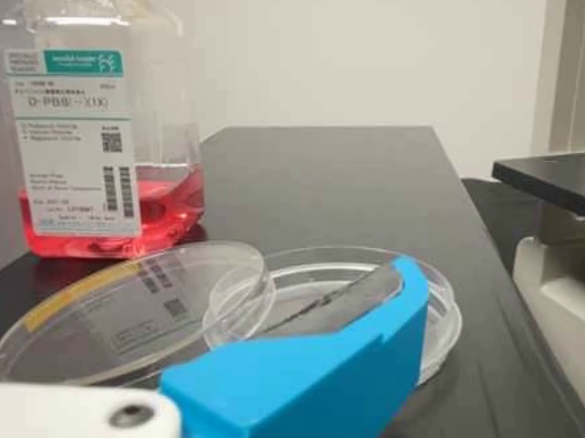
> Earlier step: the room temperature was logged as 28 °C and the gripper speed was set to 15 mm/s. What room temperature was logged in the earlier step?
28 °C
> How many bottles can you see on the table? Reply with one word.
One
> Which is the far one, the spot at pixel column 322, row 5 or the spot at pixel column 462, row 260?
spot at pixel column 322, row 5
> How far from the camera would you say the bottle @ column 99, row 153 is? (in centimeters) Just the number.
28.5
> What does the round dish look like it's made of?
It looks like it's made of clear plastic.
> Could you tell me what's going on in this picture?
A blue gripper tip reaches over a clear round dish and its tilted lid on a dark tabletop, with a labelled bottle of pinkish-red liquid standing behind.
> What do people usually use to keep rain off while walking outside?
An umbrella
